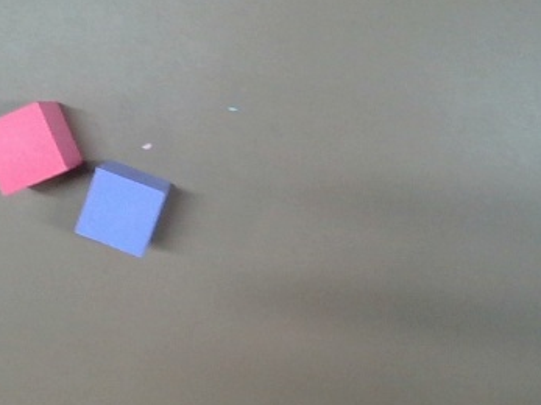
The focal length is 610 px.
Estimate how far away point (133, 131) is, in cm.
54.5
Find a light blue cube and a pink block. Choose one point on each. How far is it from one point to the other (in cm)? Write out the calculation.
Light blue cube: at (120, 212), depth: about 50.0 cm
Pink block: at (27, 145), depth: about 49.0 cm
Difference across the image: about 9.2 cm
Depth difference = 50.0 - 49.0 = 1.0 cm
Total distance = sqrt(difference across the image^2 + depth difference^2) = sqrt(9.2^2 + 1.0^2) = 9.3 cm
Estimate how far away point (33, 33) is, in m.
0.527
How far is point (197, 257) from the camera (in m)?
0.571
